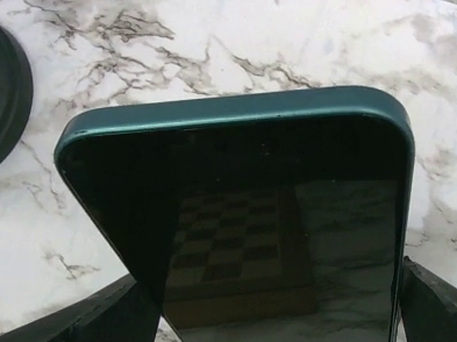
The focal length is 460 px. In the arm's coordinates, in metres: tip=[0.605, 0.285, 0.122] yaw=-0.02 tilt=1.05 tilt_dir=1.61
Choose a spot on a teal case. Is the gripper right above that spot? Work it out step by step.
Teal case: at (272, 222)
Spot straight below the gripper: (279, 273)
Gap right in the picture ≈ 0.006 m
Gap up in the picture ≈ 0.009 m
Picture right, in the arm's axes = (cos(yaw), sin(yaw)) = (cos(-0.02), sin(-0.02)) = (1.000, -0.020)
Picture up, in the arm's axes = (-sin(yaw), cos(yaw)) = (0.020, 1.000)
Move = gap right × picture right + gap up × picture up = 0.006 × (1.000, -0.020) + 0.009 × (0.020, 1.000) = (0.006, 0.009) m
New position = tip + move = (0.605, 0.285) + (0.006, 0.009) = (0.611, 0.294) m
Length of the move = √(0.006² + 0.009²) = 0.011 m
Lined up (within 0.02 m)? 0.011 < 0.02, so yes
